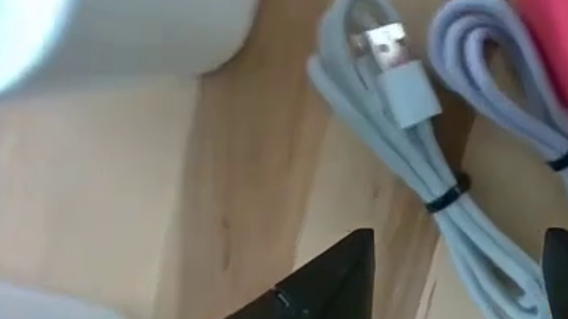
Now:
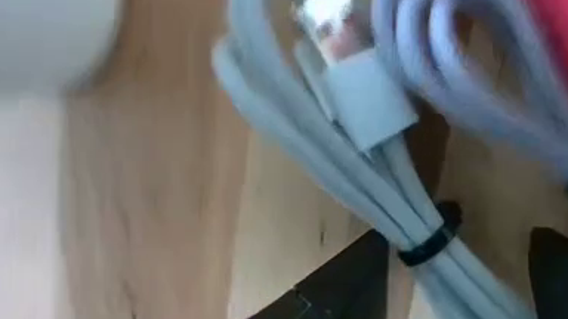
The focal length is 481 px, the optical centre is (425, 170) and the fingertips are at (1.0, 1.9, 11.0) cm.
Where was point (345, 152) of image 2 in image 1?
[390, 130]
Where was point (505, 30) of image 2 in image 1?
[517, 54]
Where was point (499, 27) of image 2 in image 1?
[513, 52]
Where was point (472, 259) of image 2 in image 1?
[478, 211]
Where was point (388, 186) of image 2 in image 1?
[419, 155]
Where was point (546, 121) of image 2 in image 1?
[540, 117]
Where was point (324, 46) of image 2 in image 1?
[381, 59]
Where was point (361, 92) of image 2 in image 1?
[404, 90]
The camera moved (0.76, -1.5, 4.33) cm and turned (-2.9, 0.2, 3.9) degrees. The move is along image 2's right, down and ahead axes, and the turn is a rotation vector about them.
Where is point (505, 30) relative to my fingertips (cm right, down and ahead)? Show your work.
Same point in image 1: (517, 54)
Lens distortion: small
With the camera's turn undone = (517, 54) rotated by (2.9, -0.2, -3.9) degrees = (507, 22)
Parallax in y = 22 − 30 = -8 px, too small to triangulate
Depth by eye ≈ 9.1 cm
Right of the camera = (x − centre x) × depth ÷ focal length = (505 − 425) × 9.1 ÷ 481 = 1.5 cm
Down from the camera = (y − centre y) × depth ÷ focal length = (30 − 170) × 9.1 ÷ 481 = -2.6 cm
From the fingertips = (right, down, depth) − fingertips = (1.5, -2.6, 9.1) − (1.0, 1.9, 11.0) = (0.5, -4.5, -1.9) cm
Would the fingertips close on that exact spot? no
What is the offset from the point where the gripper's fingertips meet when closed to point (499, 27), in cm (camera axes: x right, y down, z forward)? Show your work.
Same point in image 1: (513, 52)
Lens distortion: small
With the camera's turn undone = (513, 52) rotated by (2.9, -0.2, -3.9) degrees = (503, 20)
Parallax in y = 20 − 27 = -7 px, too small to triangulate
Depth by eye ≈ 9.3 cm
Right of the camera = (x − centre x) × depth ÷ focal length = (499 − 425) × 9.3 ÷ 481 = 1.4 cm
Down from the camera = (y − centre y) × depth ÷ focal length = (27 − 170) × 9.3 ÷ 481 = -2.8 cm
From the fingertips = (right, down, depth) − fingertips = (1.4, -2.8, 9.3) − (1.0, 1.9, 11.0) = (0.4, -4.7, -1.7) cm
Would the fingertips close on that exact spot? no
